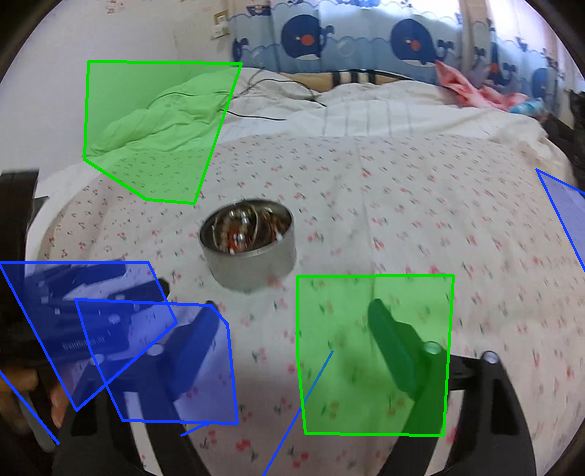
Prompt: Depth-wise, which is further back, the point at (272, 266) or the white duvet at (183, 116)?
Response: the white duvet at (183, 116)

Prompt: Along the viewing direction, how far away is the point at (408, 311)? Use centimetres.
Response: 15.5 centimetres

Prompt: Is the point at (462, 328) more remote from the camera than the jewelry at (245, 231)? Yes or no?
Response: no

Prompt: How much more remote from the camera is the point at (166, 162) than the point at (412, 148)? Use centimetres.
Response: 15.6 centimetres

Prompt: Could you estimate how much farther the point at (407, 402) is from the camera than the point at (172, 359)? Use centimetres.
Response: 4.2 centimetres

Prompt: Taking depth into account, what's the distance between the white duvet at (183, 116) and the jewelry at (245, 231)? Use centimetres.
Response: 67.6 centimetres

